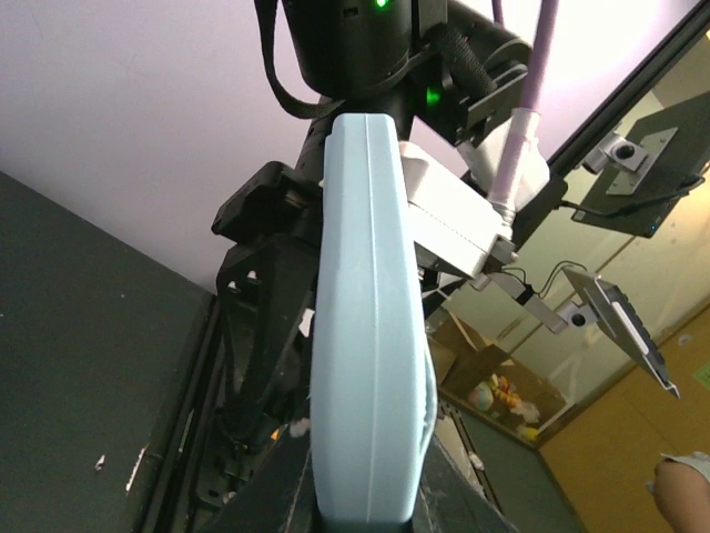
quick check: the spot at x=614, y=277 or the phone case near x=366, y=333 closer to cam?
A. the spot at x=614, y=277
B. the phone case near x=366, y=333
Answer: B.
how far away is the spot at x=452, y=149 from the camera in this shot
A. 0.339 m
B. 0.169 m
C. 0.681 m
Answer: C.
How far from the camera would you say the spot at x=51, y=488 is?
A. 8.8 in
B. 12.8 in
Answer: B.
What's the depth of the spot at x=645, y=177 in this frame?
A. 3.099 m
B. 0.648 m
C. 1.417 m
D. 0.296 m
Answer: B.
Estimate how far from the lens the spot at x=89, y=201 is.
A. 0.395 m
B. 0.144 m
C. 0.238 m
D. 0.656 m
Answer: D.
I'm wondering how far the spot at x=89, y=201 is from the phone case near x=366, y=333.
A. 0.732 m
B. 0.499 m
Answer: A.
